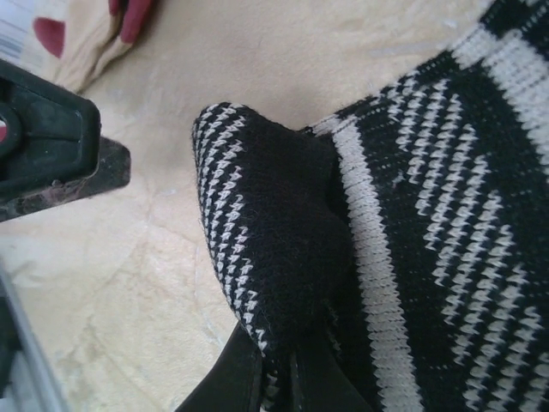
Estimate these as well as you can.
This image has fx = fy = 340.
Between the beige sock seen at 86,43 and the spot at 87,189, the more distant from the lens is the beige sock seen at 86,43.
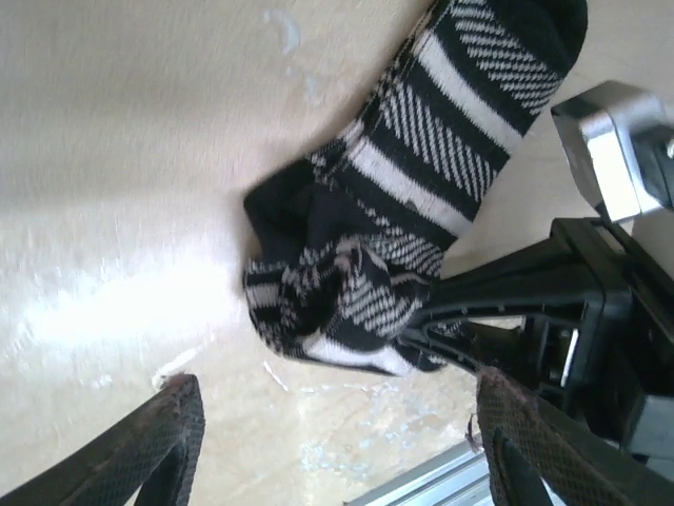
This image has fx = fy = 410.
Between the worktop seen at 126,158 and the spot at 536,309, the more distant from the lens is the spot at 536,309.
